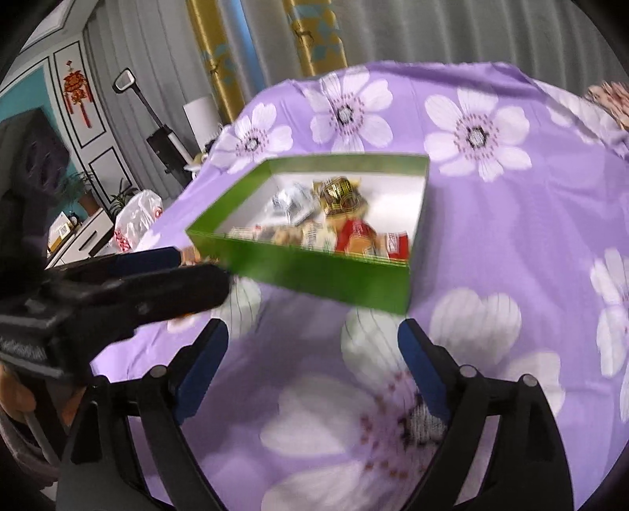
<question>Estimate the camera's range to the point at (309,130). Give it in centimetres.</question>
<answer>approximately 55.2 cm</answer>
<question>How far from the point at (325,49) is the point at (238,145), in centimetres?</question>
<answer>approximately 57.0 cm</answer>
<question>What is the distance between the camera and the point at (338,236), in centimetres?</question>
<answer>approximately 24.9 cm</answer>
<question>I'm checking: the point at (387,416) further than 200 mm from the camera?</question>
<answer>no</answer>
